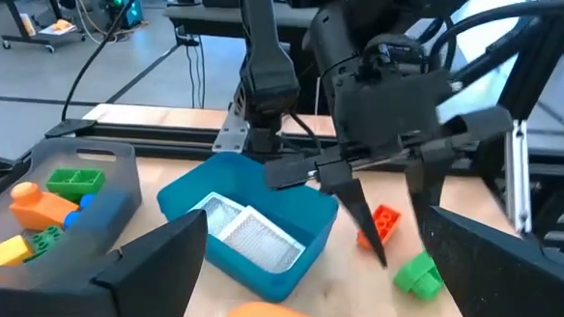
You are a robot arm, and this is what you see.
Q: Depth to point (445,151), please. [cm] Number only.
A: 21.9
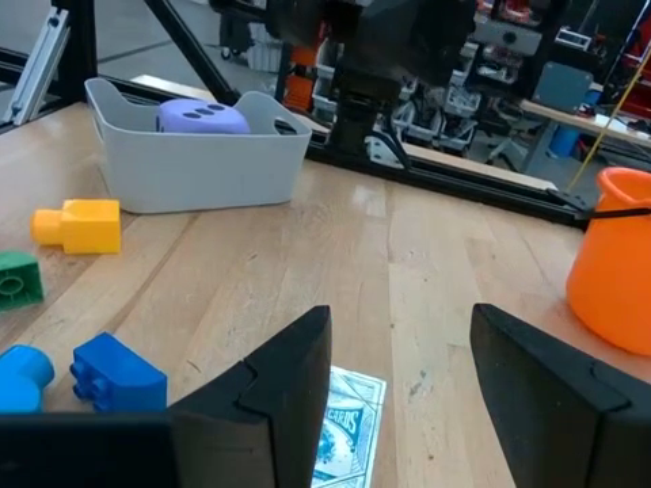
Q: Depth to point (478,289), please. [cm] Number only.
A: 42.5
